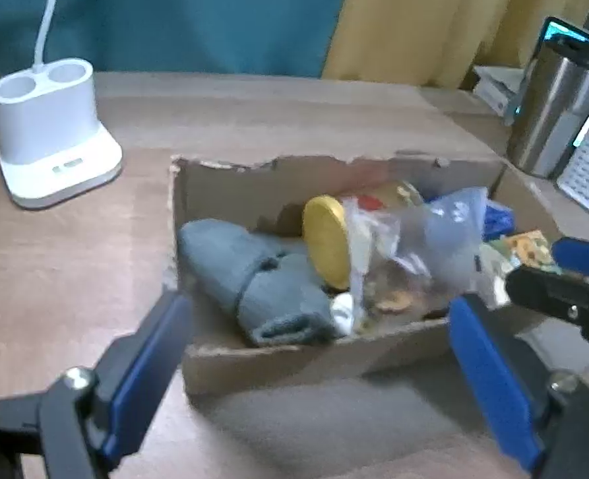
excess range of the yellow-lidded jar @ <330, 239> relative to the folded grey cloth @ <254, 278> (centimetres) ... 3.4
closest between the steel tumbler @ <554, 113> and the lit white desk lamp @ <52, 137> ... lit white desk lamp
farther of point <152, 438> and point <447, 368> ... point <447, 368>
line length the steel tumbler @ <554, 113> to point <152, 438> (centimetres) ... 46.1
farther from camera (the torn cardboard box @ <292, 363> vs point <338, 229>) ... point <338, 229>
